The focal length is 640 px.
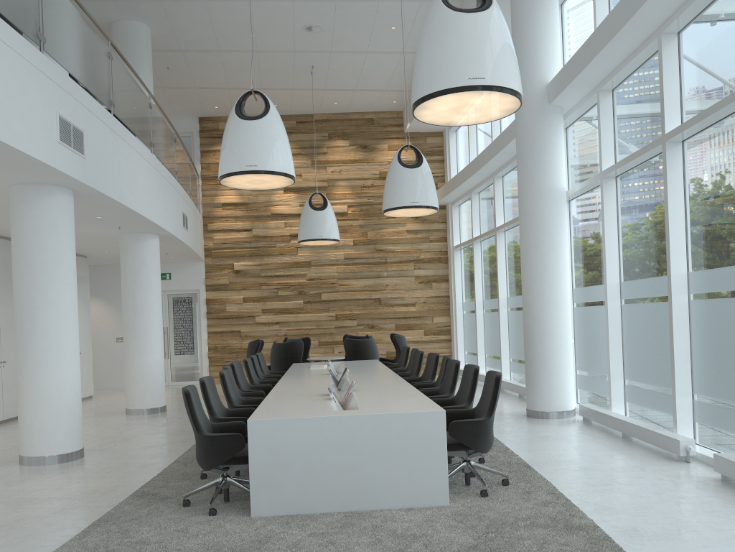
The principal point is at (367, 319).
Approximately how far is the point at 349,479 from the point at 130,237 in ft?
24.9

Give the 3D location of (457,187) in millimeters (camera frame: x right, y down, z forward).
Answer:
(1983, -2923, 14015)

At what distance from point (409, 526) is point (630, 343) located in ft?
15.1

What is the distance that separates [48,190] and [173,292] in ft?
30.0

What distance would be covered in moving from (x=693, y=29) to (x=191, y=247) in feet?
32.7

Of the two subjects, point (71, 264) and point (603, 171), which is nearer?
point (71, 264)

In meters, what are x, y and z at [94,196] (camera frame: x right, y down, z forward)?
(-3.36, -1.52, 7.82)

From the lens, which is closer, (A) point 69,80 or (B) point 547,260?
(A) point 69,80

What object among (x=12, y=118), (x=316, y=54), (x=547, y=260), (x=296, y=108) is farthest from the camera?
(x=296, y=108)

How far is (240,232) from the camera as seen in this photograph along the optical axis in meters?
16.0

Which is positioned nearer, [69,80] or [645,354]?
[69,80]

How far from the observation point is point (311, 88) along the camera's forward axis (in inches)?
563

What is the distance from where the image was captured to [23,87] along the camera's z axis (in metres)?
5.83

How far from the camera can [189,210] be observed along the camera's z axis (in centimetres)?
1319

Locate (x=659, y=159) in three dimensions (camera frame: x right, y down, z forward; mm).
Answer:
(3158, -1740, 6890)

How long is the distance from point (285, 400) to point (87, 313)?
961 centimetres

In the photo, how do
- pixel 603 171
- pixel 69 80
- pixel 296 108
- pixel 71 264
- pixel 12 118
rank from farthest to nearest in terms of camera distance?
pixel 296 108 → pixel 603 171 → pixel 71 264 → pixel 69 80 → pixel 12 118

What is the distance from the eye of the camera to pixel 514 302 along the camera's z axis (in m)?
12.3

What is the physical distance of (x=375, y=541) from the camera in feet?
13.5

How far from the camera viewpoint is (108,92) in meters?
8.13

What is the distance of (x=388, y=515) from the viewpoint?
466 cm

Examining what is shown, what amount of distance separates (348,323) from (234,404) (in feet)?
31.4

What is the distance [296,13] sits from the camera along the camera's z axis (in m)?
10.8
